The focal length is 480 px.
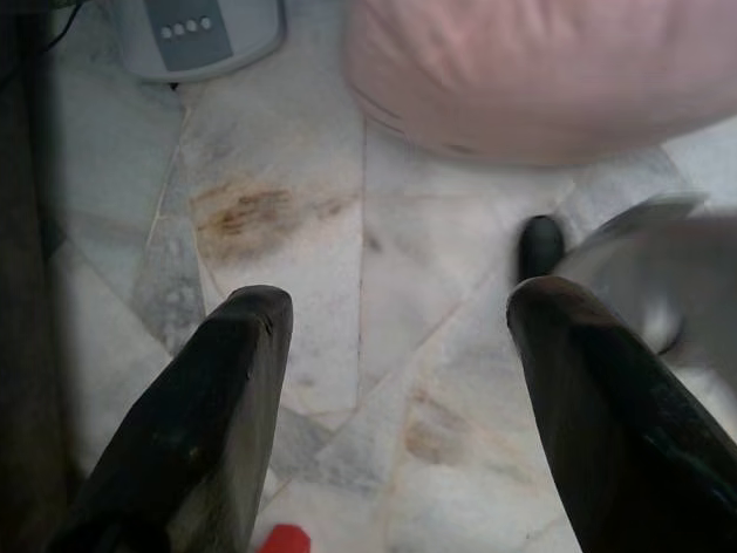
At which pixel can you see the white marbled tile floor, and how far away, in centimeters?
(345, 348), 68.1 centimeters

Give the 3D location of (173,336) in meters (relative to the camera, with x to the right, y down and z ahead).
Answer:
(-0.297, 0.092, 0.731)

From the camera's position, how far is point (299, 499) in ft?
2.44

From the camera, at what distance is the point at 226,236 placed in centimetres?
69.6

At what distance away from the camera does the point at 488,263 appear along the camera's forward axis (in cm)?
63.4

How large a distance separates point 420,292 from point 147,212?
1.363 feet

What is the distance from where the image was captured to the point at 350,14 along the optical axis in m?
0.35

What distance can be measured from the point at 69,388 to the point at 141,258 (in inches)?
10.67

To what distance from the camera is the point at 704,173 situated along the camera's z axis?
570 millimetres

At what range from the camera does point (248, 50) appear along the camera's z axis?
625 millimetres

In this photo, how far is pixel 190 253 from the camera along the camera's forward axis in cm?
69.6

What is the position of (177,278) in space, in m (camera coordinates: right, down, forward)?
(-0.284, 0.003, 0.710)

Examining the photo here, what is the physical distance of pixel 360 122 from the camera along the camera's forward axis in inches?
24.77

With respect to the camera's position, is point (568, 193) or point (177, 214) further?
point (177, 214)

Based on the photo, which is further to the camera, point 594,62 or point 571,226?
point 571,226

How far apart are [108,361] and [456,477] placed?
567 mm

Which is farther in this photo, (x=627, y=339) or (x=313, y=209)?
(x=313, y=209)

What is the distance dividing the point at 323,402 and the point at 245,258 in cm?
23.8
